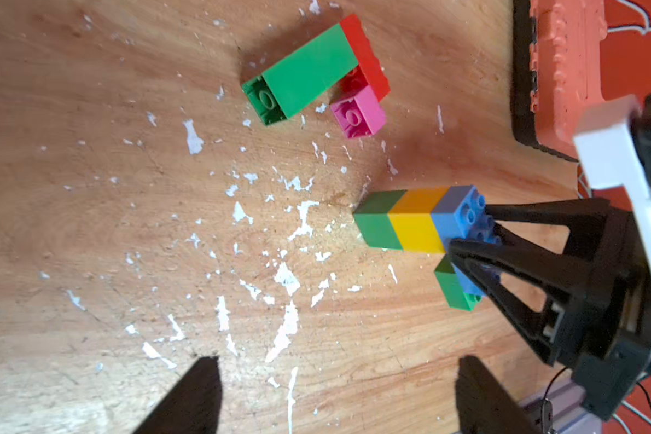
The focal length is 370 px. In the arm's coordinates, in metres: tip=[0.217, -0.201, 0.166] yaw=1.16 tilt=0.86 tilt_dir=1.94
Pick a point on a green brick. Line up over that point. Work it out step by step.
Green brick: at (375, 220)
Spot straight below the gripper: (167, 281)
Error right in the picture ≈ 0.141 m
Error up in the picture ≈ 0.029 m
Picture right, in the arm's axes = (cos(yaw), sin(yaw)) = (cos(1.16), sin(1.16)) = (0.399, 0.917)
Picture up, in the arm's axes = (-sin(yaw), cos(yaw)) = (-0.917, 0.399)
Move = error right × picture right + error up × picture up = 0.141 × (0.399, 0.917) + 0.029 × (-0.917, 0.399) = (0.030, 0.141) m
Goal = tip + move = (0.217, -0.201) + (0.030, 0.141) = (0.247, -0.060) m
Distance to move = √(0.030² + 0.141²) = 0.144 m
Lined up before the move (within 0.02 m)? 0.144 ≥ 0.02, so no
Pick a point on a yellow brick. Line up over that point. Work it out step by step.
Yellow brick: at (417, 218)
Spot straight below the gripper: (167, 281)
Error right in the picture ≈ 0.142 m
Error up in the picture ≈ 0.031 m
Picture right, in the arm's axes = (cos(yaw), sin(yaw)) = (cos(1.16), sin(1.16)) = (0.399, 0.917)
Picture up, in the arm's axes = (-sin(yaw), cos(yaw)) = (-0.917, 0.399)
Move = error right × picture right + error up × picture up = 0.142 × (0.399, 0.917) + 0.031 × (-0.917, 0.399) = (0.028, 0.143) m
Goal = tip + move = (0.217, -0.201) + (0.028, 0.143) = (0.245, -0.058) m
Distance to move = √(0.028² + 0.143²) = 0.146 m
Lined up before the move (within 0.02 m)? 0.146 ≥ 0.02, so no
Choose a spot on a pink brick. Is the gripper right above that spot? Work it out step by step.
Pink brick: at (358, 115)
Spot straight below the gripper: (167, 281)
Error right in the picture ≈ 0.125 m
Error up in the picture ≈ 0.103 m
Picture right, in the arm's axes = (cos(yaw), sin(yaw)) = (cos(1.16), sin(1.16)) = (0.399, 0.917)
Picture up, in the arm's axes = (-sin(yaw), cos(yaw)) = (-0.917, 0.399)
Move = error right × picture right + error up × picture up = 0.125 × (0.399, 0.917) + 0.103 × (-0.917, 0.399) = (-0.045, 0.156) m
Goal = tip + move = (0.217, -0.201) + (-0.045, 0.156) = (0.172, -0.045) m
Distance to move = √((-0.045)² + 0.156²) = 0.162 m
Lined up (within 0.02 m)? 0.162 ≥ 0.02, so no
